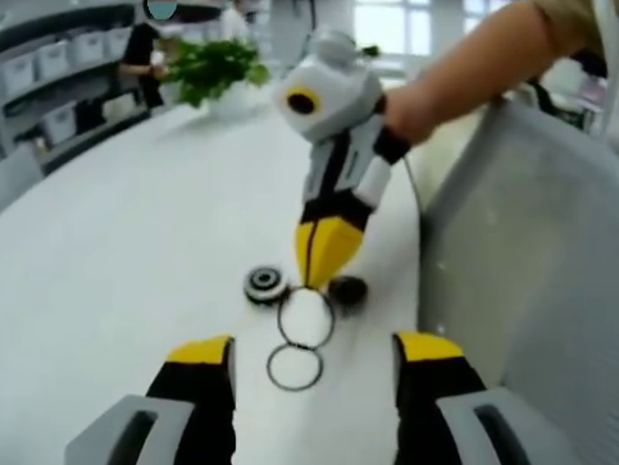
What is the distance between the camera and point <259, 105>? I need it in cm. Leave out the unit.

99.9

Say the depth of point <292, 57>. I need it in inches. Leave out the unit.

165.4

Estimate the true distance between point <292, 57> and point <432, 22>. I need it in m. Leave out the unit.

2.676

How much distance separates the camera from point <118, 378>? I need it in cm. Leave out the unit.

17.8

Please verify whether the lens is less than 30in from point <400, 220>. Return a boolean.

True

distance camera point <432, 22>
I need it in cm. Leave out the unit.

336.5

